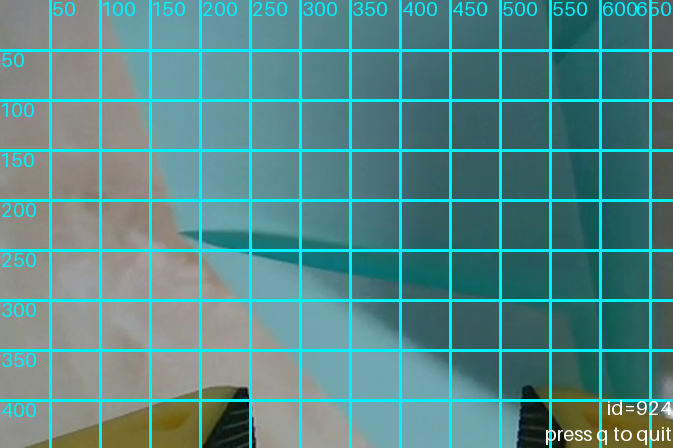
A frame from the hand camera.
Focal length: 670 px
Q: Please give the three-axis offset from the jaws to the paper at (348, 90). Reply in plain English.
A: Roughly 0.6 centimetres to the left, 3.5 centimetres up and 3.8 centimetres forward.
